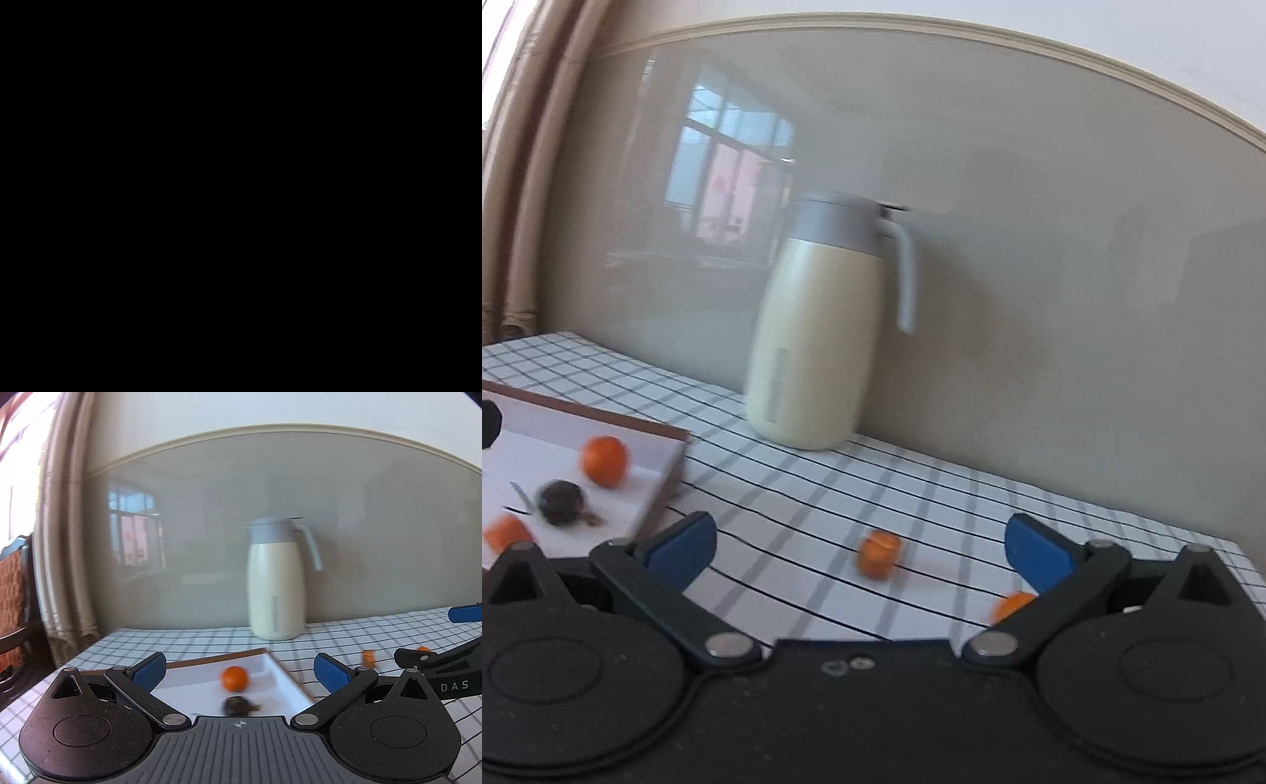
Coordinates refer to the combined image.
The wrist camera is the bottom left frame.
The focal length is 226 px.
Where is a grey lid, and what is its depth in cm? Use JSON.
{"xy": [272, 532], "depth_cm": 46.0}
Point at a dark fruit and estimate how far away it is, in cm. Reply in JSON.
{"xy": [236, 705], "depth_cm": 26.1}
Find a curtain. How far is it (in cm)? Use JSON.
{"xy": [57, 543], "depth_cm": 50.8}
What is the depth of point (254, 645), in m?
0.490
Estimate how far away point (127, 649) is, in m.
0.500
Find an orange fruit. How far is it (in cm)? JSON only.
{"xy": [235, 678], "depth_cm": 31.2}
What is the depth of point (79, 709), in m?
0.054
